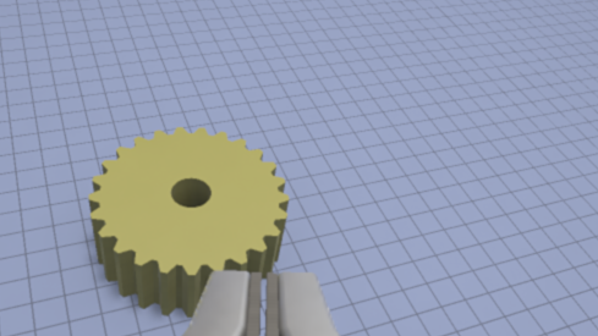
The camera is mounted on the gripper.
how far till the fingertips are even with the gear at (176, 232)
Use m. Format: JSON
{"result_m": 0.035}

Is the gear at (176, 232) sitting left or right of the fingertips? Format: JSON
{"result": "left"}

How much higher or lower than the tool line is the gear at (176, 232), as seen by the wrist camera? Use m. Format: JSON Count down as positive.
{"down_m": -0.004}

